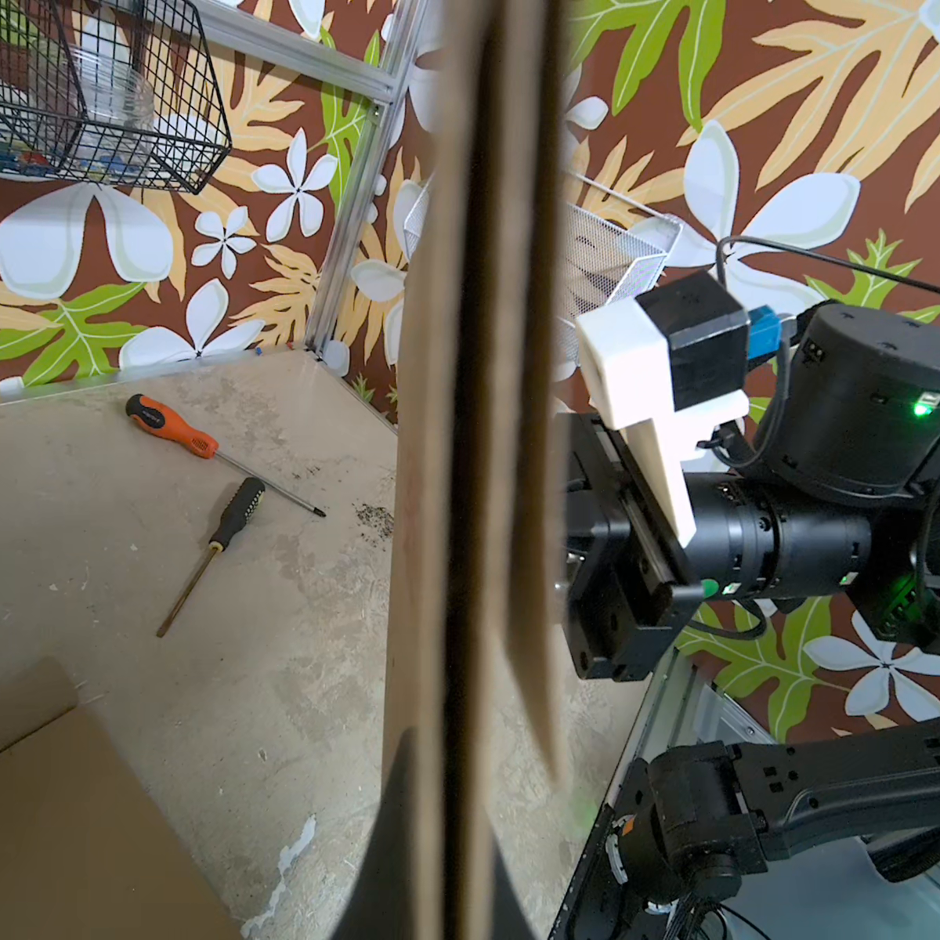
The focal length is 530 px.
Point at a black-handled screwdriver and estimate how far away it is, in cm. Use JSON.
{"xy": [245, 500], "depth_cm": 57.2}
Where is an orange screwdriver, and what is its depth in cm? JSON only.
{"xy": [151, 413], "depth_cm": 60.5}
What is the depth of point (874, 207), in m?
0.485
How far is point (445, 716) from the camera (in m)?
0.076
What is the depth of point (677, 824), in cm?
40.0
